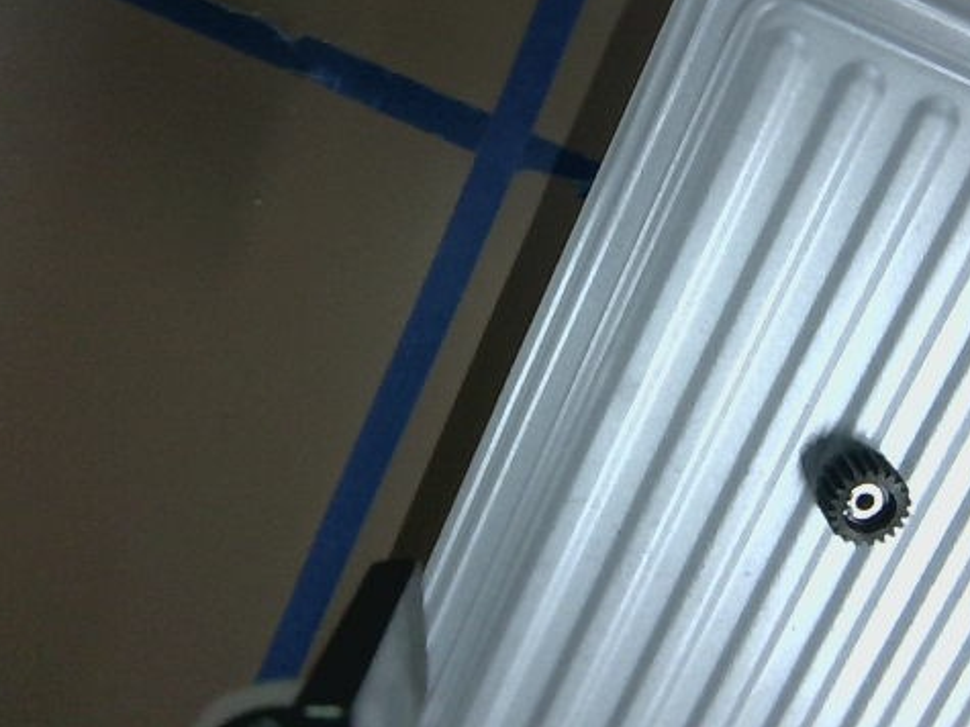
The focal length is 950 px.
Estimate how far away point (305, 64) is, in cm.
21.8
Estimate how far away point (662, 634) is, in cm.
25.1
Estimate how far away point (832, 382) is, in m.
0.239
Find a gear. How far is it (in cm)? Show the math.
Location: (862, 495)
Edges: (825, 461), (895, 530)
Size in pixels = sqrt((895 - 825)^2 + (530 - 461)^2) = 98 px
True size ≈ 2.3 cm
Depth = focal length * true size / size in pixels = 950 * 2.3 / 98 = 22.3 cm
